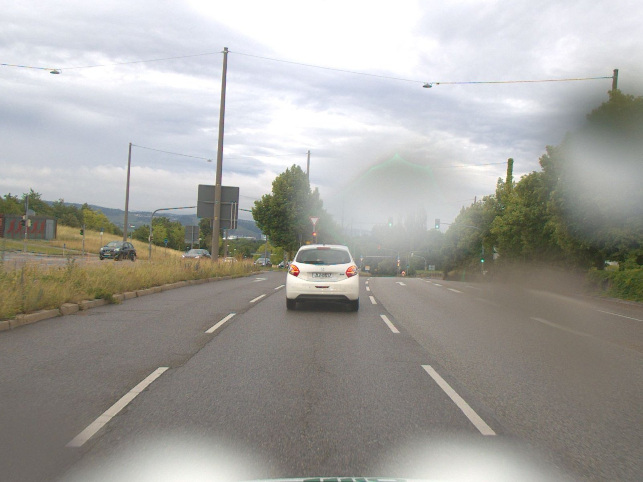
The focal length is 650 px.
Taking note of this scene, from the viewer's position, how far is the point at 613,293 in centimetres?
2659

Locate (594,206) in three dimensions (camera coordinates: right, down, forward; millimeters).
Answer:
(13009, -1562, 30959)

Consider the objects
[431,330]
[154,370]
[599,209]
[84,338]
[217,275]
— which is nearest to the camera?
[154,370]

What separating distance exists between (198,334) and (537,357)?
5.12 m

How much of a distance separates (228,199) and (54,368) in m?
29.7

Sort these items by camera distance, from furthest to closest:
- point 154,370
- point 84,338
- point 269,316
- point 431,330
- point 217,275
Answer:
point 217,275 → point 269,316 → point 431,330 → point 84,338 → point 154,370

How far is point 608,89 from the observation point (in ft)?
105

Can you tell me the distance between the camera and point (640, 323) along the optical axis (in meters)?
14.3

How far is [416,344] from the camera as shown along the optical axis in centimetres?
968

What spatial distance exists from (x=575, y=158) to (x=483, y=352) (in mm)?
24974

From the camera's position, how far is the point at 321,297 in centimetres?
1376

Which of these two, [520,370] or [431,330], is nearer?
[520,370]

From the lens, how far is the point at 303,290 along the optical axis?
13859 millimetres

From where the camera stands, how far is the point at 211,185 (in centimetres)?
3674

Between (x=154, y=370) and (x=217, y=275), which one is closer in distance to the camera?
(x=154, y=370)

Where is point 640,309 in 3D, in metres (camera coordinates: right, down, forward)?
(9.43, 1.95, 19.21)

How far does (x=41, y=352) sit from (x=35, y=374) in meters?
1.51

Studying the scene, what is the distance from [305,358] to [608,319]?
927 centimetres

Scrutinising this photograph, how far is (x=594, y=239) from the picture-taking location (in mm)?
30971

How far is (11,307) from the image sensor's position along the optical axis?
36.2 ft

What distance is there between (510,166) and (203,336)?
5860 cm

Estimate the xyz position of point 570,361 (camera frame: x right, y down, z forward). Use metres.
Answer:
(3.26, 1.50, 8.53)

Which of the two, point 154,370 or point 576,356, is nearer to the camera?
point 154,370
